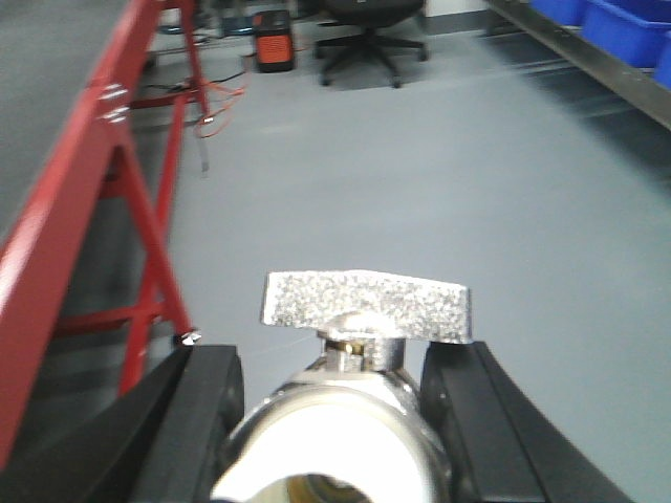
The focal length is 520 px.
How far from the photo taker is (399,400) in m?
0.100

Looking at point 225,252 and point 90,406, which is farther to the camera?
point 225,252

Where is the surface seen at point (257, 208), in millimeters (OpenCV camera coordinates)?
(-247, -80, 1948)

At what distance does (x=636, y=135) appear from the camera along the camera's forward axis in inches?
83.60

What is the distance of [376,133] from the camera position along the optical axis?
89.87 inches

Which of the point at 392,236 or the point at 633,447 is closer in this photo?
the point at 633,447

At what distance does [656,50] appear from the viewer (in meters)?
1.768

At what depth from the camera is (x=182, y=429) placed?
0.302ft

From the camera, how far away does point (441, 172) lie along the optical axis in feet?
6.665

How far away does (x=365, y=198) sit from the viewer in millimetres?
1938

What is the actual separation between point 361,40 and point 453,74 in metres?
0.510

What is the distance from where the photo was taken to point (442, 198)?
1904 mm

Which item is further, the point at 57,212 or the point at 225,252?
the point at 225,252

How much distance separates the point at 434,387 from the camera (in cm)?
10.5

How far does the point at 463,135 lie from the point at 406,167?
337 millimetres

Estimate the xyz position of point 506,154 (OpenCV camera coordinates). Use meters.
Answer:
(0.736, -0.299, 2.089)

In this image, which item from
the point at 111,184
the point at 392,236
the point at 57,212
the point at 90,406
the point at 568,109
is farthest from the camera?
the point at 568,109

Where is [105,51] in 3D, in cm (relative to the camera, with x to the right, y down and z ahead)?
(-48.3, -39.4, 116.1)

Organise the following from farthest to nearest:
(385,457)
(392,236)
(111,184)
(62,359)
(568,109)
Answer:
1. (568,109)
2. (392,236)
3. (62,359)
4. (111,184)
5. (385,457)

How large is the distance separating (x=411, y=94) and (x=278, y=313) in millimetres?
2543

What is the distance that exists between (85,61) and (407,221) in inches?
44.07

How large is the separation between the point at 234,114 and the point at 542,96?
1448mm

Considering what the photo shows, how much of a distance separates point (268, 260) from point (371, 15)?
1.346 m
